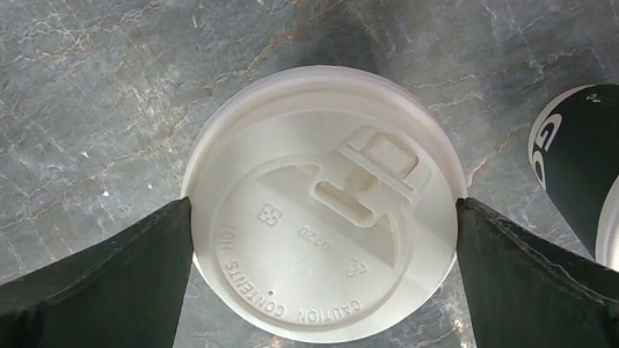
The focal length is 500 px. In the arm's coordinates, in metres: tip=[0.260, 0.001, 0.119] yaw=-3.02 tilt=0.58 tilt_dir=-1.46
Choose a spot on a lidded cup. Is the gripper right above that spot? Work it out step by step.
Lidded cup: at (303, 233)
Spot straight below the gripper: (322, 208)
Offset right in the image ≈ -0.006 m
Offset up in the image ≈ -0.007 m
Image right, in the arm's axes = (cos(yaw), sin(yaw)) = (cos(-3.02), sin(-3.02)) = (-0.993, -0.121)
Image up, in the arm's axes = (-sin(yaw), cos(yaw)) = (0.121, -0.993)
Move = offset right × image right + offset up × image up = -0.006 × (-0.993, -0.121) + (-0.007) × (0.121, -0.993) = (0.005, 0.008) m
Goal = tip + move = (0.260, 0.001) + (0.005, 0.008) = (0.265, 0.009) m
Length of the move = √(0.005² + 0.008²) = 0.009 m
Lined up (within 0.02 m)? 0.009 < 0.02, so yes
